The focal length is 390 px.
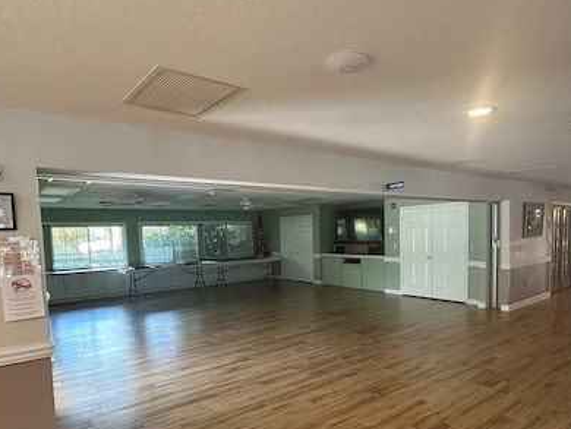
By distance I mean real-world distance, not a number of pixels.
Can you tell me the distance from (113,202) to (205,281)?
377cm

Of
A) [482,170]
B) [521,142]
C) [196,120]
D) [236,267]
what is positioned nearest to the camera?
[196,120]

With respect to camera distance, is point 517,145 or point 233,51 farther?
point 517,145

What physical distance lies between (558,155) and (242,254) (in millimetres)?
9384

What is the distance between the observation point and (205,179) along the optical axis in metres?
3.30

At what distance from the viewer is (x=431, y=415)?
3095 mm

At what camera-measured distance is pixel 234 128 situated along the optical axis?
10.1ft

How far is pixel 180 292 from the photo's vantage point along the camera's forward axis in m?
10.3

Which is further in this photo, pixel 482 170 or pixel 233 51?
pixel 482 170

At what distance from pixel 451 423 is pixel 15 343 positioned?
10.6ft

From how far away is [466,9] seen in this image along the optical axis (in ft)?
5.05

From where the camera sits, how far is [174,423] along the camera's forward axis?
10.1 feet

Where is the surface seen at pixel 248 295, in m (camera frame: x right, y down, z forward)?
(-0.93, 2.04, 9.54)

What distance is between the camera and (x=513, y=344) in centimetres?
496

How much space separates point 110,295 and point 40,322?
7.80 meters

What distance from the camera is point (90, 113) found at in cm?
267

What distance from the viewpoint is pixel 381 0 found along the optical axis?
1.48 metres

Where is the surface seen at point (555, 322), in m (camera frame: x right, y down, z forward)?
(4.27, 1.74, 6.03)

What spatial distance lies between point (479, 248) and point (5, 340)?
7.32 metres

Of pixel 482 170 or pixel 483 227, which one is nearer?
pixel 482 170

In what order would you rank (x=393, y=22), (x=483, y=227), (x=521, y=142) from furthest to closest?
(x=483, y=227)
(x=521, y=142)
(x=393, y=22)

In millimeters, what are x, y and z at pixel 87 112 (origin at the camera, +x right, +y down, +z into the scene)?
(-1279, -637, 2641)

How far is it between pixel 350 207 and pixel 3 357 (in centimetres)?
929
